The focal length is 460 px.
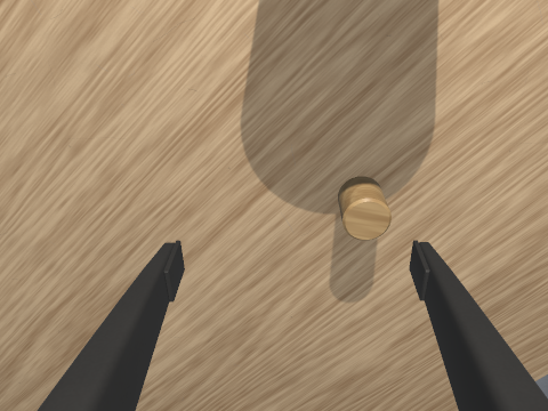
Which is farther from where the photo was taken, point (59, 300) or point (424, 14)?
point (59, 300)

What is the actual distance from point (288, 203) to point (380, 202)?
59 mm

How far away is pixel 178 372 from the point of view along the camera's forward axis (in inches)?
13.61

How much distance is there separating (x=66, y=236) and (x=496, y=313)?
28.7 centimetres

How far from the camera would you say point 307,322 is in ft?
1.05

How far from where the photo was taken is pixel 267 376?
34.6 cm

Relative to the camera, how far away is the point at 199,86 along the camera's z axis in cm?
24.4

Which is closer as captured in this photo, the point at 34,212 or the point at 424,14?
the point at 424,14

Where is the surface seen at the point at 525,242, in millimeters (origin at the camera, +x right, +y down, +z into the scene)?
(160, 24, 285)

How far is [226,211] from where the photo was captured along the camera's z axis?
0.918ft

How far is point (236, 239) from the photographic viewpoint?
28.9 cm

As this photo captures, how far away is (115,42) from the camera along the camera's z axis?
235 millimetres

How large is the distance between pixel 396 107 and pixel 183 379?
24.8cm

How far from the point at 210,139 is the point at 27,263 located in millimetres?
146

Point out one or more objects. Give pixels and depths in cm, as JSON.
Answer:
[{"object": "cylinder", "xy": [363, 208], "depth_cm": 24.2}]

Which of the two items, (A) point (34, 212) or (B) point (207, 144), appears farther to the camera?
(A) point (34, 212)

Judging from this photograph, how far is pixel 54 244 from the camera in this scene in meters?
0.29

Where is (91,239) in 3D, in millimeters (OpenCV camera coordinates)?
(-111, 21, 291)
